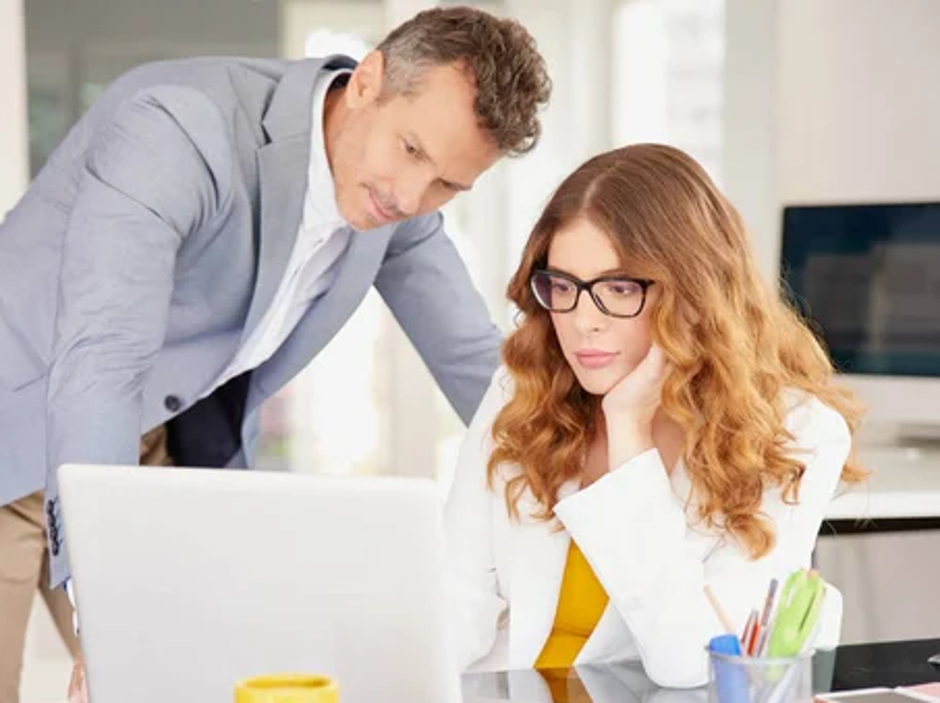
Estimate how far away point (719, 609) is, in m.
1.68
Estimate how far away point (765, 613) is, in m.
1.19
